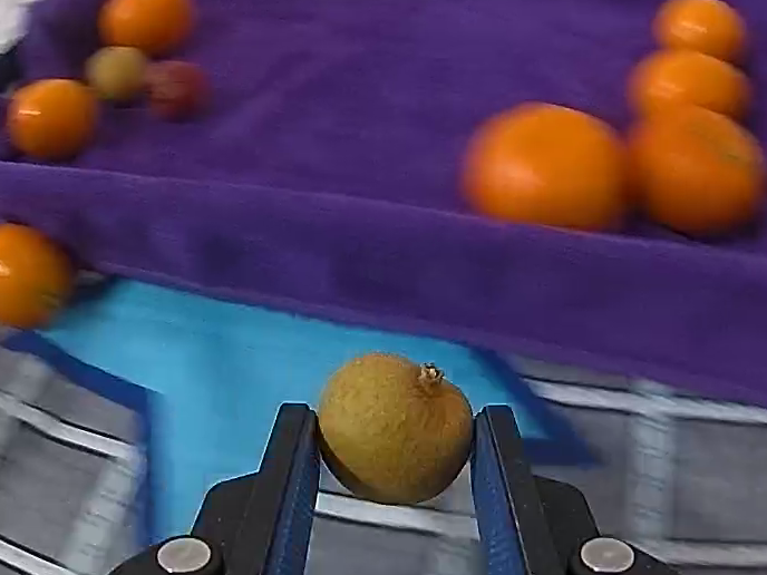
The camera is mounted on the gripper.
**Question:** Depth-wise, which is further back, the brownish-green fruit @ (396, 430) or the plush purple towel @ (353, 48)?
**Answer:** I'd go with the plush purple towel.

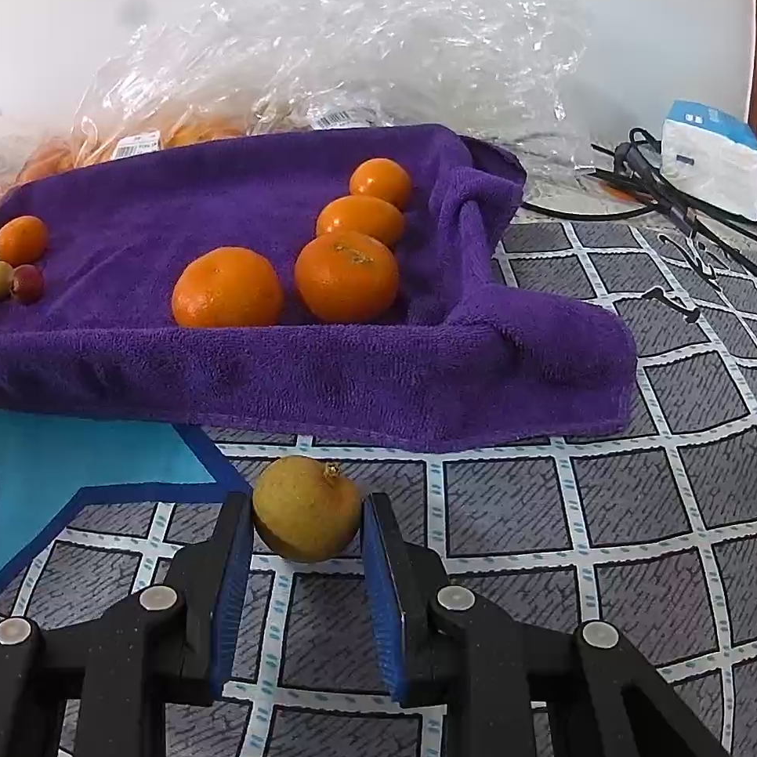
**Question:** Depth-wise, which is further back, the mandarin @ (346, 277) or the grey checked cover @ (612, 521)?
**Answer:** I'd go with the mandarin.

